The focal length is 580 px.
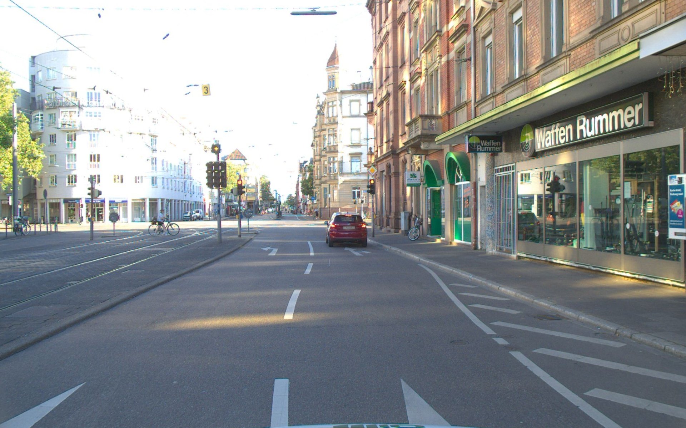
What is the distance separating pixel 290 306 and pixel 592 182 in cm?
790

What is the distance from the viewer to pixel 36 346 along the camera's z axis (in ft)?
21.1

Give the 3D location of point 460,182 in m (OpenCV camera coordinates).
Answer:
(4.45, -1.07, 23.00)

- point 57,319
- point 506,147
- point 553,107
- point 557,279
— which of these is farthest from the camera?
point 506,147

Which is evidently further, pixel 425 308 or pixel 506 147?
pixel 506 147

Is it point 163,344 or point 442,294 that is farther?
point 442,294

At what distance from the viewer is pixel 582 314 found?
27.7 ft

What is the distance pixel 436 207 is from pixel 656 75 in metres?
18.0

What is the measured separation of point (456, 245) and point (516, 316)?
47.8ft

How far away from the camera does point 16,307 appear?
9.04 m

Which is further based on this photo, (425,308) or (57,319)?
(425,308)

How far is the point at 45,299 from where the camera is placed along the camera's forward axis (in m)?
9.76

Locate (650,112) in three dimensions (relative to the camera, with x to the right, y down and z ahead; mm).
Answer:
(5478, -1707, 10481)

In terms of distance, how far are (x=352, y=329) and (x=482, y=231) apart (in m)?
14.0

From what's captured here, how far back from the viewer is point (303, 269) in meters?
15.3

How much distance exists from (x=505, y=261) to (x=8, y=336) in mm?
12640

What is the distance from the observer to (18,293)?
1040 centimetres

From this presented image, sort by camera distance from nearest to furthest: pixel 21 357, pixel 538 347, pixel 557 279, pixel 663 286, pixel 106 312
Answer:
pixel 21 357 < pixel 538 347 < pixel 106 312 < pixel 663 286 < pixel 557 279

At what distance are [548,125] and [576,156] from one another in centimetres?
163

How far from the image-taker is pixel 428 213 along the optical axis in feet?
92.4

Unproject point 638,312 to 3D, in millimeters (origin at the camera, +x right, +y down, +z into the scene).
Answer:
(4210, 1421, 8381)

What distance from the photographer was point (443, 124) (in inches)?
984

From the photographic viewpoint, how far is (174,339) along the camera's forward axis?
6.89 metres
